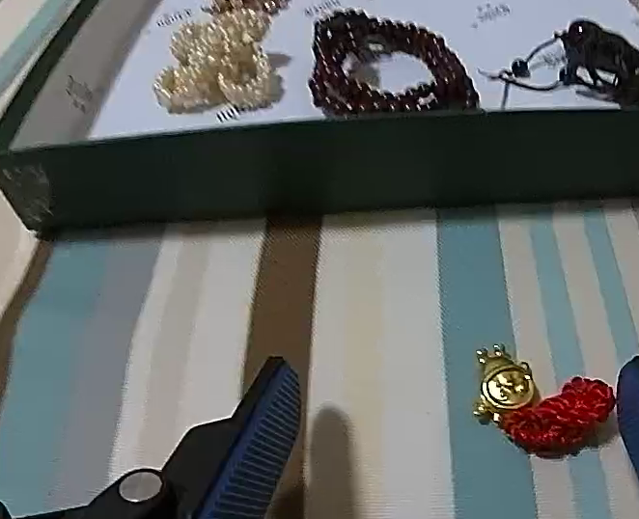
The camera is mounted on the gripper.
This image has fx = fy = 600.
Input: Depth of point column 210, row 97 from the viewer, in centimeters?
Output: Looks like 21 cm.
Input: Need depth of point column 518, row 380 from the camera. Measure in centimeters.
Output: Depth: 13 cm.
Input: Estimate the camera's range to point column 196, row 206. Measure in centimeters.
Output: Point column 196, row 206 sits about 18 cm away.
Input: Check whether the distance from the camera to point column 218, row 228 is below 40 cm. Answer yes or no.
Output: yes
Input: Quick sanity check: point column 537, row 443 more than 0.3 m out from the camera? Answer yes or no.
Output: no
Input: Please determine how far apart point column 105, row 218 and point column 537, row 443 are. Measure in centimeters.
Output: I get 14 cm.
